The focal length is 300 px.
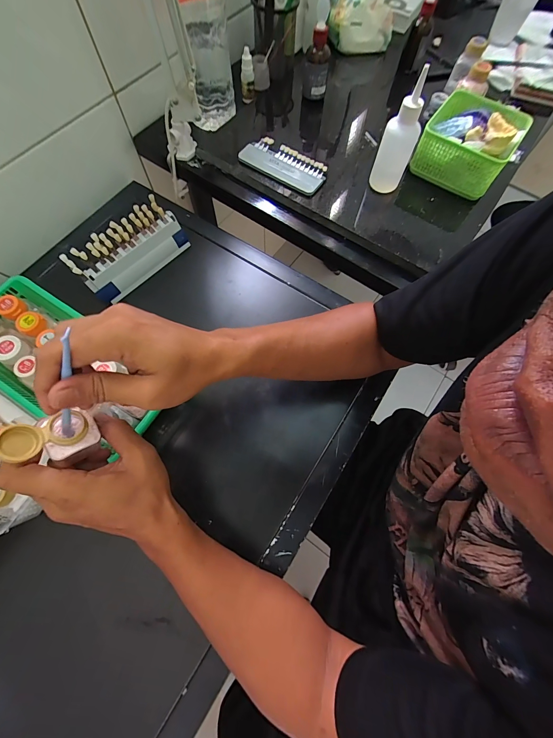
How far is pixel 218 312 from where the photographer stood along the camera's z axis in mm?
527

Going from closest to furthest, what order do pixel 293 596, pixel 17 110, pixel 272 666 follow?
pixel 272 666
pixel 293 596
pixel 17 110

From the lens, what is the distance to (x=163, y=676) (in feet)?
1.425

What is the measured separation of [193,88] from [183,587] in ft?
2.136

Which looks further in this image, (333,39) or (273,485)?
(333,39)

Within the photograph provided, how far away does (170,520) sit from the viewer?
290mm

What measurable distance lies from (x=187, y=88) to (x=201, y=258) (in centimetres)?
24.0

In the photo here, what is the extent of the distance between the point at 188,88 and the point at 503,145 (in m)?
0.486

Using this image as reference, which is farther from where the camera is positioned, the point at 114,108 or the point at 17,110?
the point at 17,110

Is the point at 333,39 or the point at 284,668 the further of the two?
the point at 333,39

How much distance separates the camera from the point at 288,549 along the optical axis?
1.211 ft

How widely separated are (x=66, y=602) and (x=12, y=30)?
107.6cm

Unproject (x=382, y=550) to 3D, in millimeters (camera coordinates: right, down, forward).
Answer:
(165, 282, 462)

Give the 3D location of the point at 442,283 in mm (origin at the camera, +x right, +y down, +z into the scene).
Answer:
(158, -81, 282)

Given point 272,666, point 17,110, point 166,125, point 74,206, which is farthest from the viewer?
point 17,110

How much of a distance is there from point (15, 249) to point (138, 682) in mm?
815

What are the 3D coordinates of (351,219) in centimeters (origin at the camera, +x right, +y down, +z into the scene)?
(12.0, -23.8, 47.5)

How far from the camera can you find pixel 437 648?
35.0 cm

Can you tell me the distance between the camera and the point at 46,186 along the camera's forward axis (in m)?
0.569

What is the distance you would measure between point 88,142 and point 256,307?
1.434 feet

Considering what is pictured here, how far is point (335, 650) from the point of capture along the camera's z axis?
0.308 m

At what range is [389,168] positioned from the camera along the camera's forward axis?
45.0 cm

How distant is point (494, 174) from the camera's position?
45.4 centimetres
